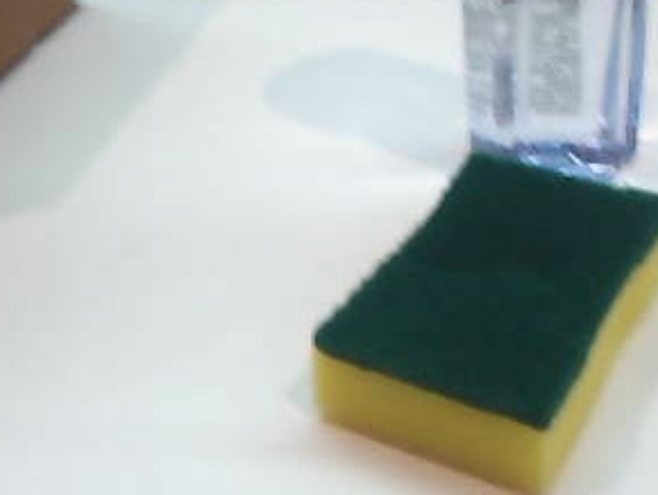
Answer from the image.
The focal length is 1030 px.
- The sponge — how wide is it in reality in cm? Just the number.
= 6.8
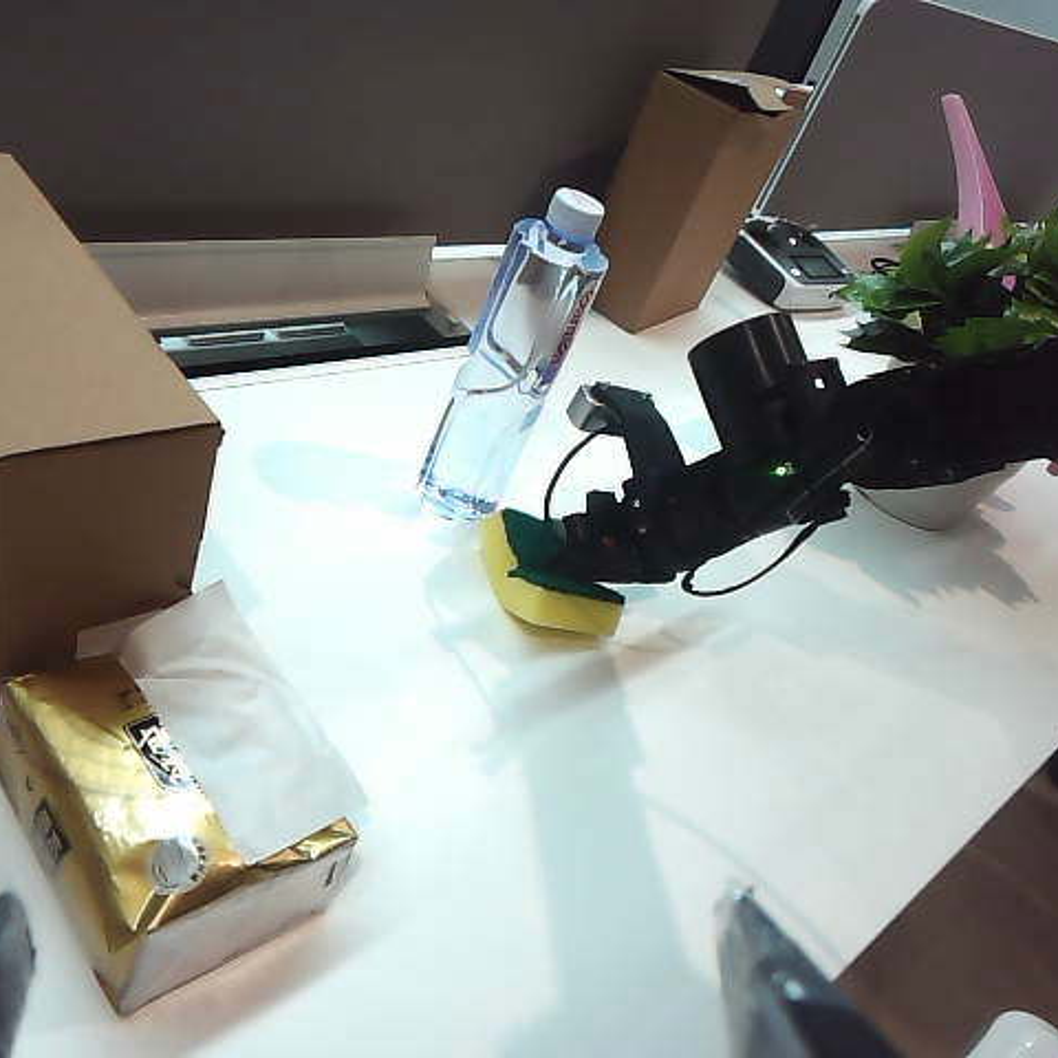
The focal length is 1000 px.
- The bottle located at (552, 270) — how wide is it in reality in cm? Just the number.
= 5.9
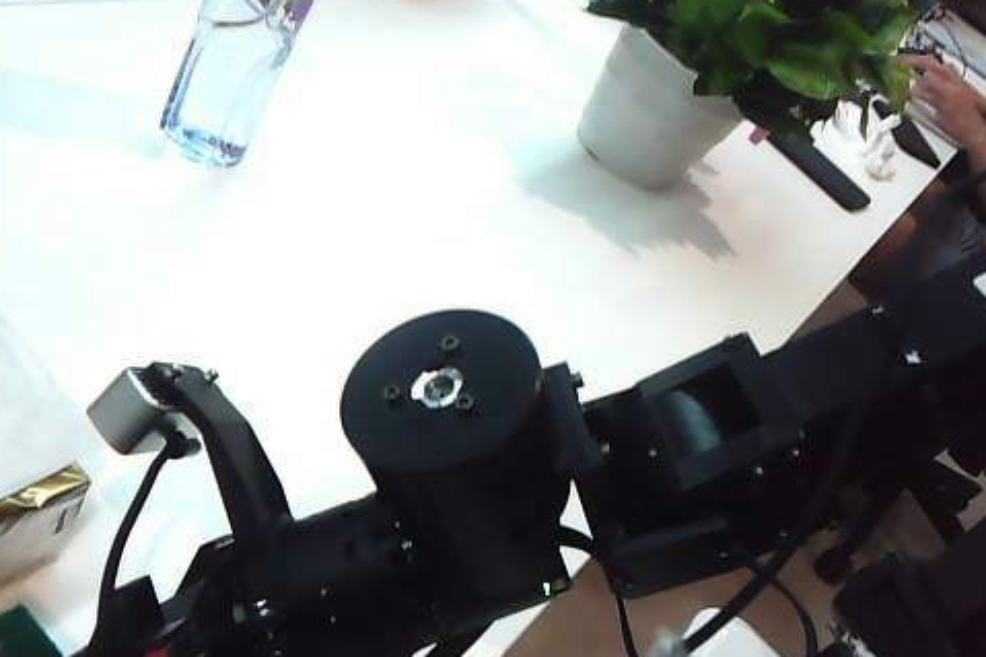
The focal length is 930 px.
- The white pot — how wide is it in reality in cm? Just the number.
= 12.3
